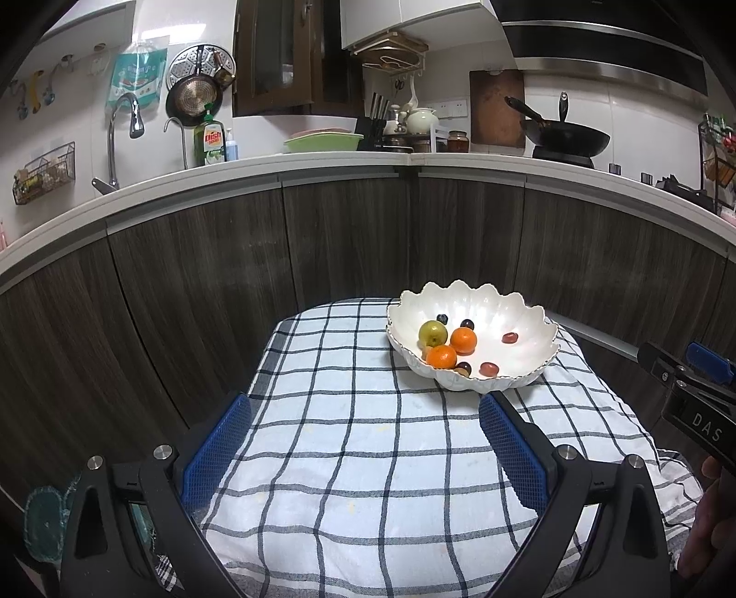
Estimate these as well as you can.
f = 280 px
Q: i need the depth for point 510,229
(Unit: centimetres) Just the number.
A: 65.7
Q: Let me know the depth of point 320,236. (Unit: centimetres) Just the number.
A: 70.0
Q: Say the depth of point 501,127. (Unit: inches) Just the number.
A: 37.1
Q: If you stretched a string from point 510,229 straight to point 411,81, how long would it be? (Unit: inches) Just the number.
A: 40.3
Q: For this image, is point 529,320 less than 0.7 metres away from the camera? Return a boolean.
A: true
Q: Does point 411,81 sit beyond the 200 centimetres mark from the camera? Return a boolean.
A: false
